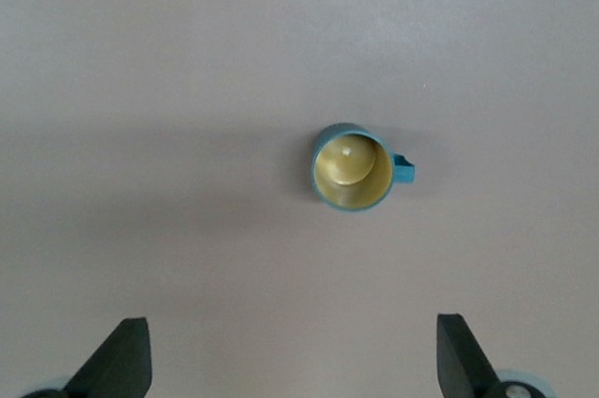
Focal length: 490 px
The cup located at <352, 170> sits 411 mm from the gripper's fingertips.
